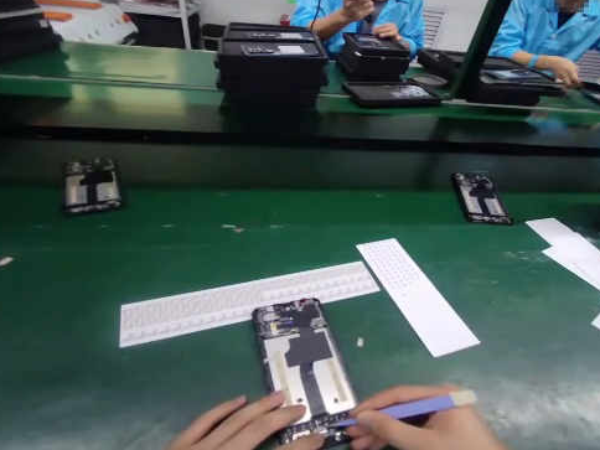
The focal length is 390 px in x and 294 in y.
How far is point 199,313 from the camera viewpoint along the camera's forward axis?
0.446 m

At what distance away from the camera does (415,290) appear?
476 millimetres

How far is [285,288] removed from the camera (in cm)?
47.6

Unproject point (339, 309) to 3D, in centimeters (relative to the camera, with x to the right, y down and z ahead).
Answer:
(4.8, 12.4, 45.3)

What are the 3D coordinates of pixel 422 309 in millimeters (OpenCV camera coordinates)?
(144, 129, 454)

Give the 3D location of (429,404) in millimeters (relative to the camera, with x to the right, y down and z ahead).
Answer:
(103, 183, 314)

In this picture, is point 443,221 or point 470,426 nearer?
point 470,426

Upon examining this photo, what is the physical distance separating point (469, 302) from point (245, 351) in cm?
26.6

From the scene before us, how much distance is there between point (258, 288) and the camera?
47.4 cm

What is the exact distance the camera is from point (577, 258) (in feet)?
1.745

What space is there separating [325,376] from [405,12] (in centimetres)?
145.4

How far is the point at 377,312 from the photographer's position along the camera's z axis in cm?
45.1

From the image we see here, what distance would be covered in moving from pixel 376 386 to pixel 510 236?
1.159 ft

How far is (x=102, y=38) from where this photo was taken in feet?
4.456

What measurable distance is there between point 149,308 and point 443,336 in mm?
319

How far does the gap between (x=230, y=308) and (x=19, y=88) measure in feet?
3.336

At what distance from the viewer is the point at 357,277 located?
19.34 inches

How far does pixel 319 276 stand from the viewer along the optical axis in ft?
1.614

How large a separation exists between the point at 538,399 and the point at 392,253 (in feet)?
0.818
